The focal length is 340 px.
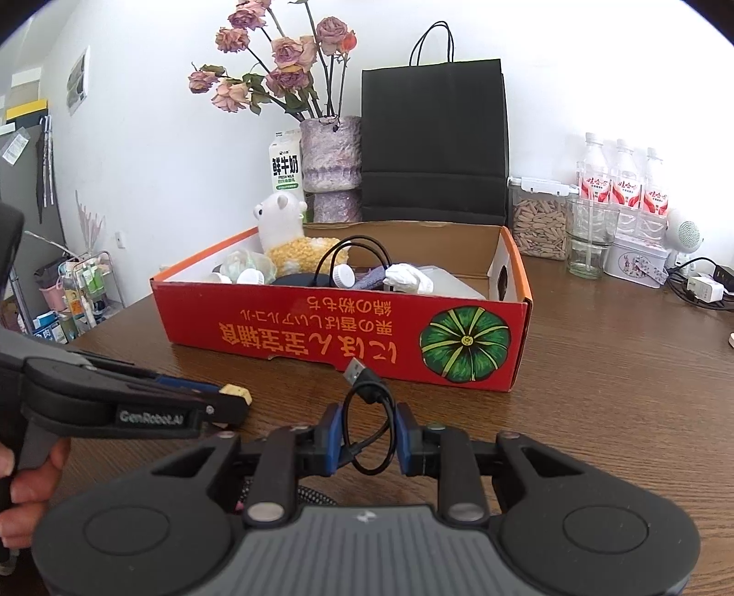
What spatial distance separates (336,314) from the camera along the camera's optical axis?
0.758 ft

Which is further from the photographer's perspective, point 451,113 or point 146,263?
point 146,263

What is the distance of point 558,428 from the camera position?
0.19m

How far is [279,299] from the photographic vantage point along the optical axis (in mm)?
238

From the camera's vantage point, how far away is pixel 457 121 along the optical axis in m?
0.45

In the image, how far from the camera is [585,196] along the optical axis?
0.45m

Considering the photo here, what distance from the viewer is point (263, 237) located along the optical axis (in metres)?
0.40

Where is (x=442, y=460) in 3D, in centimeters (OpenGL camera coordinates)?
(1.8, -3.2, -7.8)

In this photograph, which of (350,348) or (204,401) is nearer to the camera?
(204,401)

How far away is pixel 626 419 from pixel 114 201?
1780 mm

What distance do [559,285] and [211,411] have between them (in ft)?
1.39

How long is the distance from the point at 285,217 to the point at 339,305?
207mm

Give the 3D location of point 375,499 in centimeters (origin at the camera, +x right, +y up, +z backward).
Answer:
(0.4, -8.6, -16.1)

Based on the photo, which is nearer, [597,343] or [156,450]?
[156,450]

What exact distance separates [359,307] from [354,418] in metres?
0.07

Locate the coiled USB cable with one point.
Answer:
(367,413)

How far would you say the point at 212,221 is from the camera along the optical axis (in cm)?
94.0

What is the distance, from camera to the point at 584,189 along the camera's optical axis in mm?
446
